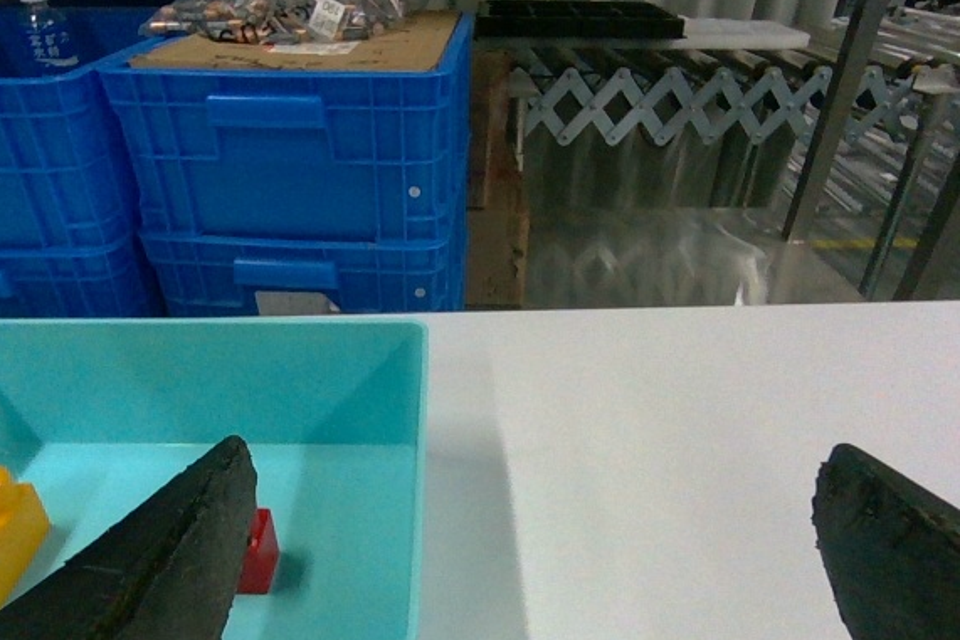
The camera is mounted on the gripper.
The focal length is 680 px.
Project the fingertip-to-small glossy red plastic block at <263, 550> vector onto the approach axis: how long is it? 177 mm.
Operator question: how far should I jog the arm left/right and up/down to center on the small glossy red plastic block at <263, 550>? Left: 100 mm and down: 194 mm.
